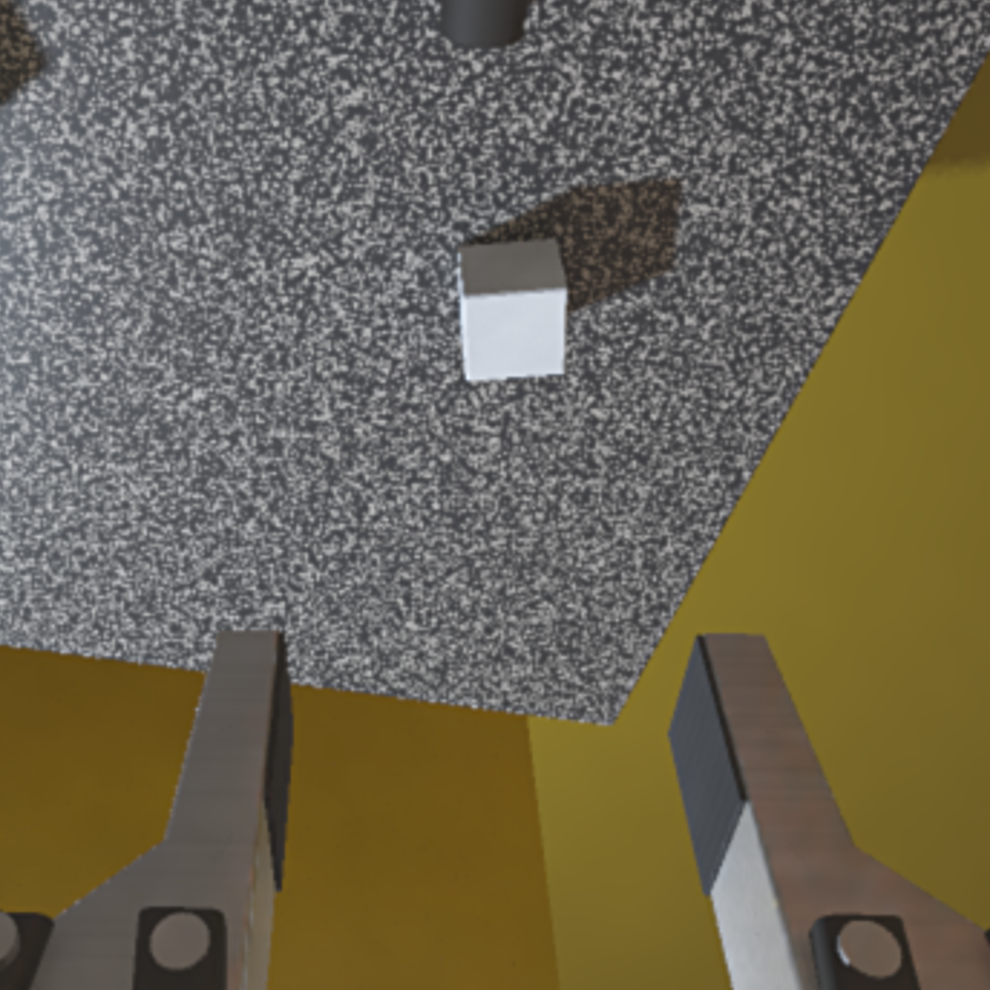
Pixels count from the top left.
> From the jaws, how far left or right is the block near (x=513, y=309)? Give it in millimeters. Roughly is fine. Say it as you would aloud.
thirty-three millimetres right
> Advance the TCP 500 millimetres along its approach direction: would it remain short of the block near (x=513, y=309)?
no
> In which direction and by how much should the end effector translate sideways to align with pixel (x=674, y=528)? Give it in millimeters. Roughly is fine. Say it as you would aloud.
one hundred eighteen millimetres right
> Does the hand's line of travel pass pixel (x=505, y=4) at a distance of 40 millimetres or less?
yes
